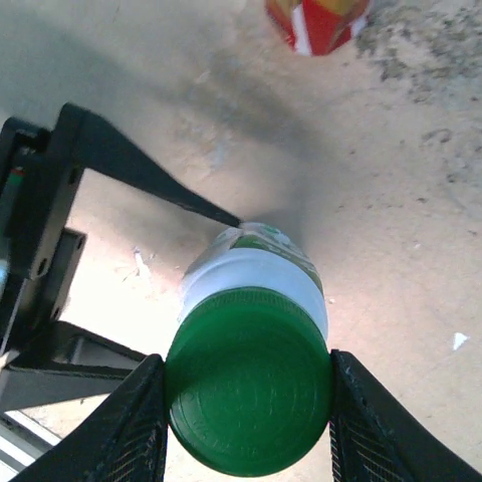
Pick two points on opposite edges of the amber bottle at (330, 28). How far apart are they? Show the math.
Physical span ≈ 6.0 cm
Opposite edges: (277, 28), (362, 28)
Apparent span = 362 - 277 = 85 px
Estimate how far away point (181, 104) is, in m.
0.300
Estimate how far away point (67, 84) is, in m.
0.305
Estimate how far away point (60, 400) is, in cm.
16.5
